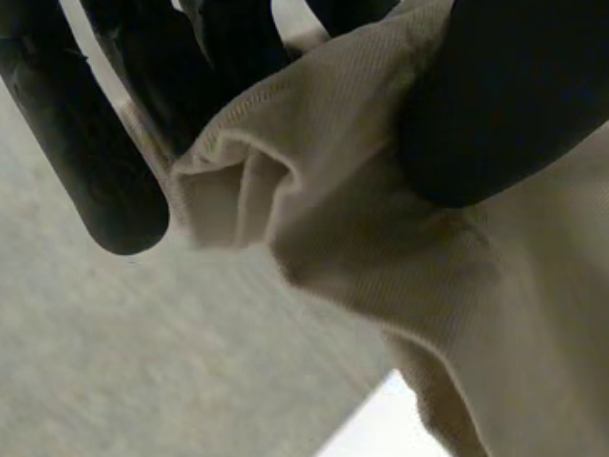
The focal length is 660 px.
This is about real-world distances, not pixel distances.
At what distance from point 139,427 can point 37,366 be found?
0.122 m

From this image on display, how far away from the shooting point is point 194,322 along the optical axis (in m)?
0.707

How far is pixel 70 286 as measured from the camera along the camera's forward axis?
66.7cm

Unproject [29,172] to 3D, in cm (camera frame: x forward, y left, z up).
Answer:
(66.0, 27.8, 5.6)

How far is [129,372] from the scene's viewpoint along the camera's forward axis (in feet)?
2.233

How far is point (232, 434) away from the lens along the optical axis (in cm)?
71.3

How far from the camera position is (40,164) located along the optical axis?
2.178 ft

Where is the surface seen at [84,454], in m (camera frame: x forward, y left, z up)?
(0.660, 0.224, -0.231)

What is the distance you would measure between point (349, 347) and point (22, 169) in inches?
15.96

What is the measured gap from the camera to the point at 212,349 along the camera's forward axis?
71.1 cm

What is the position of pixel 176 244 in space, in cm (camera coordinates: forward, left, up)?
(70.5, 13.8, -1.7)

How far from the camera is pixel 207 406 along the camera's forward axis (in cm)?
70.6

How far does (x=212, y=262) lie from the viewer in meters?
0.717

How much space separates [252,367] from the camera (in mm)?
725
